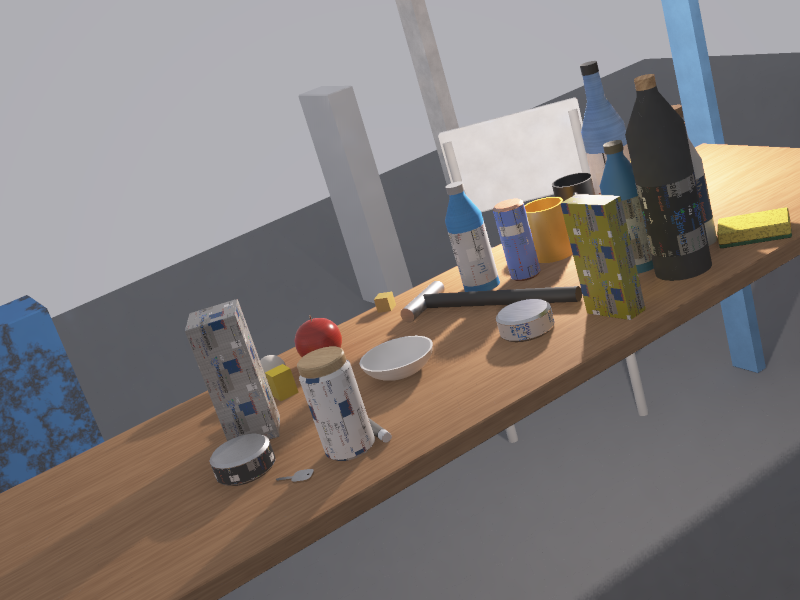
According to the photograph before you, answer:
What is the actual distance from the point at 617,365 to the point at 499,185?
2.257 ft

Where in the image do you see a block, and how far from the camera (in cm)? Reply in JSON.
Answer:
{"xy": [281, 382], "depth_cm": 166.0}

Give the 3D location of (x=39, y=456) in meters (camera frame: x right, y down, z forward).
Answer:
(-0.928, 0.403, 2.781)

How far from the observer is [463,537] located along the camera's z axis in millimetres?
2762

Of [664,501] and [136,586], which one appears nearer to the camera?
[136,586]

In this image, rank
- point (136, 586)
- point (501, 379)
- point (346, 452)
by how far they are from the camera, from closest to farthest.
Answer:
point (136, 586) → point (346, 452) → point (501, 379)

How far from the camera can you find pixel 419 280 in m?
4.669

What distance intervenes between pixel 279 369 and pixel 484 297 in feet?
1.175

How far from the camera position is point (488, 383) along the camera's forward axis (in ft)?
4.982

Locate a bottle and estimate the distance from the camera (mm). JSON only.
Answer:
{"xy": [666, 185], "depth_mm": 1607}

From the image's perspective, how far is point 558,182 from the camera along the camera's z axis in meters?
2.019

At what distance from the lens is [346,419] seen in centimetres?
140.0

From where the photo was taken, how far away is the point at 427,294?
6.051 ft

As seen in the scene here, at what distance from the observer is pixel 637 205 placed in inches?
66.73

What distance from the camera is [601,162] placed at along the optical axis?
1891 millimetres

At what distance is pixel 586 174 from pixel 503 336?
0.510 metres

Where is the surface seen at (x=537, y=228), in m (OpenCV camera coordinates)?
(0.238, -0.124, 1.873)

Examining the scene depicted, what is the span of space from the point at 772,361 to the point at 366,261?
1.811m

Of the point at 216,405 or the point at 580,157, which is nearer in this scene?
the point at 216,405
